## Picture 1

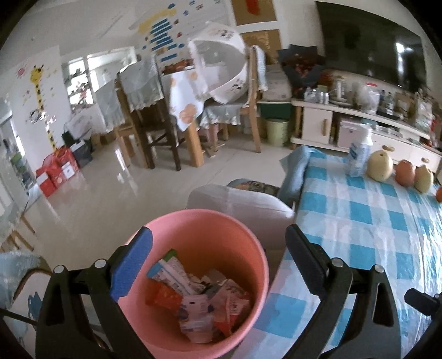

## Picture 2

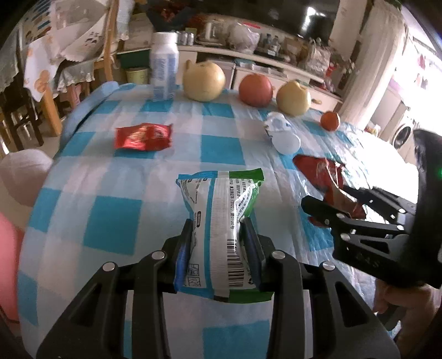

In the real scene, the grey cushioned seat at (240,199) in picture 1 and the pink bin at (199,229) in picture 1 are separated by 4.2 in, point to point.
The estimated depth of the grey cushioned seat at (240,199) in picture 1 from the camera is 13.0 in.
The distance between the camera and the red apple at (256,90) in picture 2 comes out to 11.5 in.
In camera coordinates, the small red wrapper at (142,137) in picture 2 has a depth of 7.1 in.
